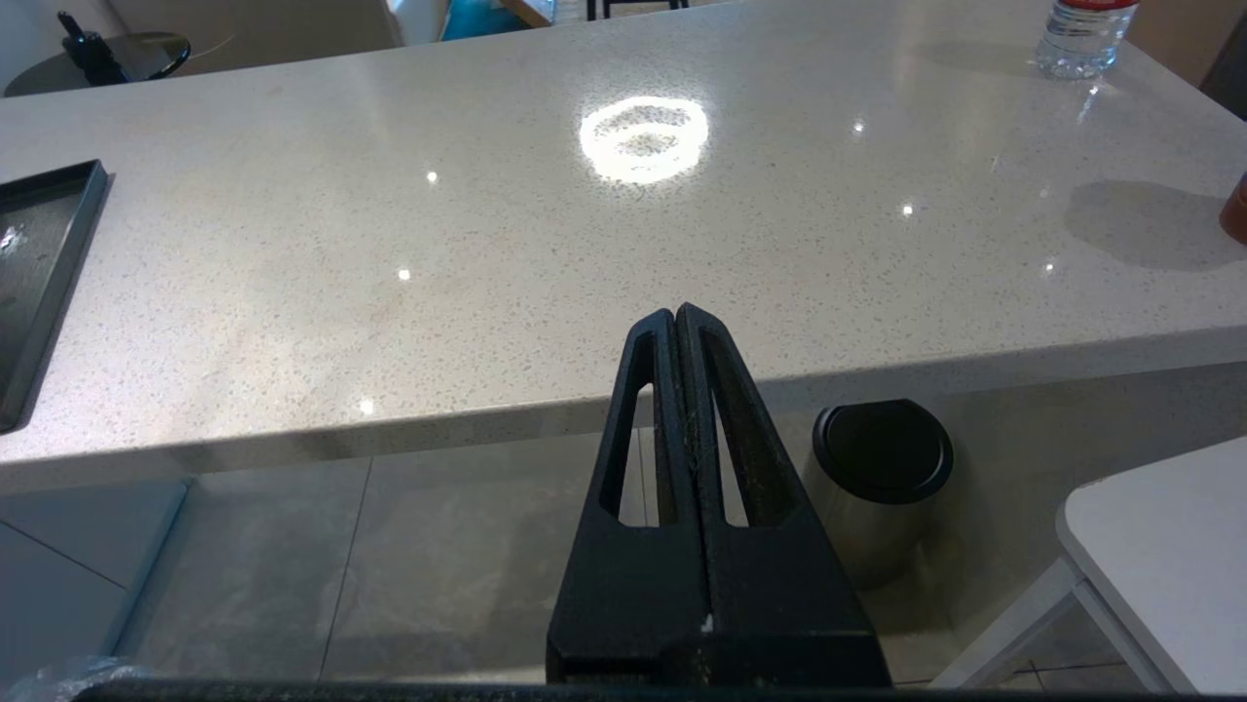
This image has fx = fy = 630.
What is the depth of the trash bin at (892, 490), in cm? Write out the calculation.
Actual span ≈ 16.4 cm
Endpoints: (831, 501), (945, 482)
Span in the image = √((945 - 831)² + (501 - 482)²) = 116 px
Depth = focal length × actual span / span in the image = 630 × 16.4 / 116 = 89.1 cm
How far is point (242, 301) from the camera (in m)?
0.497
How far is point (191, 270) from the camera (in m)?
0.531
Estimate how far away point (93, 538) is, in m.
1.073
